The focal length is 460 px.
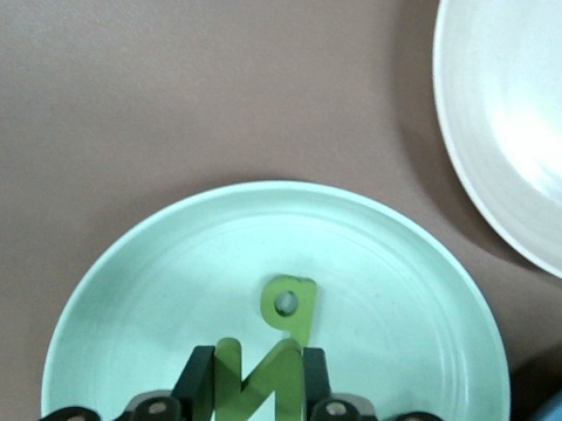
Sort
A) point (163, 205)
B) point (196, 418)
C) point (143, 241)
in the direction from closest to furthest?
1. point (196, 418)
2. point (143, 241)
3. point (163, 205)

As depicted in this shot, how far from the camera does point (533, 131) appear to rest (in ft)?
0.653

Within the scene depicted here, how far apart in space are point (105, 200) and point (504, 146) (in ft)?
0.589

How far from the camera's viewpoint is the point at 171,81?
20.1cm

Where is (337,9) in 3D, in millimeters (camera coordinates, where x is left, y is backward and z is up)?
(-25, -198, 88)

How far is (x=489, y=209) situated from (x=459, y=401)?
3.58 inches

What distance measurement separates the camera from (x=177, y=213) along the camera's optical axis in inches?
7.08

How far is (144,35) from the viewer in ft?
0.652

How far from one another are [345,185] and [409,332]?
74 millimetres

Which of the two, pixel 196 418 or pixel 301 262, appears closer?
pixel 196 418

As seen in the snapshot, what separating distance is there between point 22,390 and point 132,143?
13.1 cm

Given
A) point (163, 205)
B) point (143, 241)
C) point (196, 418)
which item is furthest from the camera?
point (163, 205)

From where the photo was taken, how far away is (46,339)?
21.5cm

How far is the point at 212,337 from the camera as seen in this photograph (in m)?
0.208

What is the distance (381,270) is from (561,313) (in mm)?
95

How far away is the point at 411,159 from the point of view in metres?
0.206

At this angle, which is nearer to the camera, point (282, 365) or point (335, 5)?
point (282, 365)

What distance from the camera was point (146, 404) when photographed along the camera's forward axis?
119 millimetres

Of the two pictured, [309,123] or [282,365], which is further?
[309,123]

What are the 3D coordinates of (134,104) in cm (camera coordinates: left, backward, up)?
(6.5, -20.2, 4.7)

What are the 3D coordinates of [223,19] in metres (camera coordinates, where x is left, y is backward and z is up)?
(0.025, -0.198, 0.083)

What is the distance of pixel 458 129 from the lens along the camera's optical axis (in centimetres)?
18.5

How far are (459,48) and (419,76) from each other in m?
0.021
